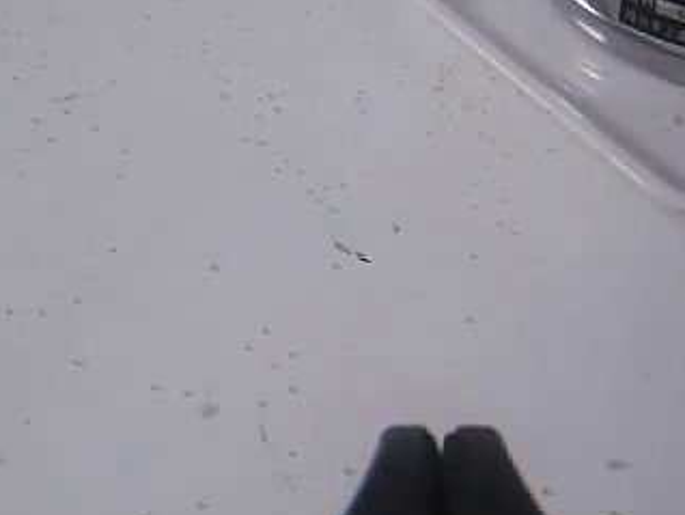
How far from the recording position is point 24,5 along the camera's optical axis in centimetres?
43.1

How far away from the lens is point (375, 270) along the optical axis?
314 millimetres

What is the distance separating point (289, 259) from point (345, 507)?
0.289 ft

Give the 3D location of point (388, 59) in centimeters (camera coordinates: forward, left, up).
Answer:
(39.0, -1.7, 7.3)

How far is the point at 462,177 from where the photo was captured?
34.0cm

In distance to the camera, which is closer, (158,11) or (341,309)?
(341,309)

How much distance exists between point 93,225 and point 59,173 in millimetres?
30

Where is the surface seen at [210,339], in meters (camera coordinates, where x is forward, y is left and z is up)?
(0.299, 0.037, -0.023)

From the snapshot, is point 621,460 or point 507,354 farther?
point 507,354

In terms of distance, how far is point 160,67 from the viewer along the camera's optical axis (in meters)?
0.396

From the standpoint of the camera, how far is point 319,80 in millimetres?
383

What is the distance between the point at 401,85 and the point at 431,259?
89 mm

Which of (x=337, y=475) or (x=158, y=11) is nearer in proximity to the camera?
(x=337, y=475)

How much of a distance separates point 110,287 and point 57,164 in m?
0.064

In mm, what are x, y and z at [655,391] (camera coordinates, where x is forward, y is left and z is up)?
(273, -82, -35)

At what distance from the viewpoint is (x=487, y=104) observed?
1.202 feet

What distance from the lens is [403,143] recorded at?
0.356 m

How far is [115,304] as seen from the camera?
312mm

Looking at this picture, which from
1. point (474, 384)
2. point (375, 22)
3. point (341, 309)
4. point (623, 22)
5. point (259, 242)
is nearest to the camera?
point (474, 384)

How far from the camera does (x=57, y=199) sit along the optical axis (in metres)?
0.348

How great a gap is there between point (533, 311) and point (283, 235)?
81mm

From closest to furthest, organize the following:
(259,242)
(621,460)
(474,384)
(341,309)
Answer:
(621,460)
(474,384)
(341,309)
(259,242)

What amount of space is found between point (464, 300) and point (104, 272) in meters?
0.107
